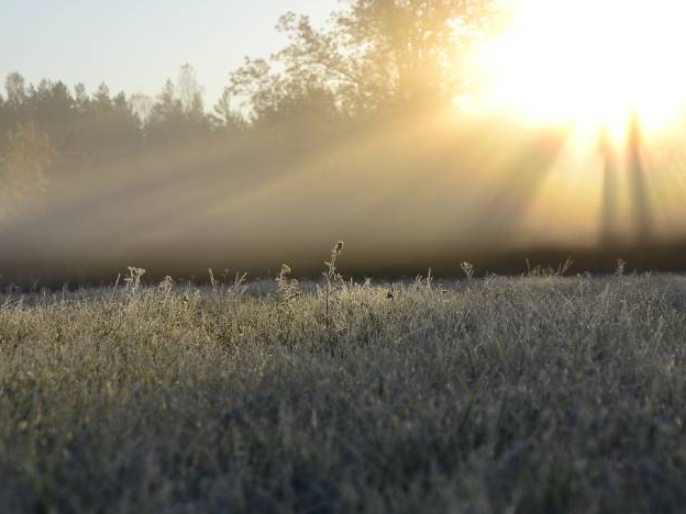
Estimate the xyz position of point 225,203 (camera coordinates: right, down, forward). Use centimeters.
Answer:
(-379, -173, 2470)

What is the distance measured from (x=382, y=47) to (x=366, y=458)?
1102 inches

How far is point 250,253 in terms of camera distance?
1970cm

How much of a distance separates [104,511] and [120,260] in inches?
668

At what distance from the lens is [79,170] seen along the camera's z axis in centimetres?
4564

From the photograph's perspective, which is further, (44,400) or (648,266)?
(648,266)

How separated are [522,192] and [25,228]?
15.4m

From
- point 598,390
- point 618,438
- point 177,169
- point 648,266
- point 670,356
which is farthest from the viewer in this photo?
point 177,169

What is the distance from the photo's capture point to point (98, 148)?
6301 centimetres

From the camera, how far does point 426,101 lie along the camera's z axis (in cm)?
2838

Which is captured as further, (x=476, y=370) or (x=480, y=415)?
(x=476, y=370)

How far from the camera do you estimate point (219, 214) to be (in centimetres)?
2332

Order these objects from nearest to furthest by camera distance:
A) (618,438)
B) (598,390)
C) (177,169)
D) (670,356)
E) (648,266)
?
(618,438), (598,390), (670,356), (648,266), (177,169)

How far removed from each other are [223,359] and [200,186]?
23.7 meters

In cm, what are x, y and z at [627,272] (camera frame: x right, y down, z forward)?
(588, 33, 1573)

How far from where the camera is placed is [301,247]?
790 inches

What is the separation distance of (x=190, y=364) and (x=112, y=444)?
51.9 inches

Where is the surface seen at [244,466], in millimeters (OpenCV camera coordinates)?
(-373, 793, 2918)

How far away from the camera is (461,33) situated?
98.7 ft

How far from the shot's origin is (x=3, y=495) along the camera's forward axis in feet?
8.47

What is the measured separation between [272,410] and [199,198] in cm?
2338

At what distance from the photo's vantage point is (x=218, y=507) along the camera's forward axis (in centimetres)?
255
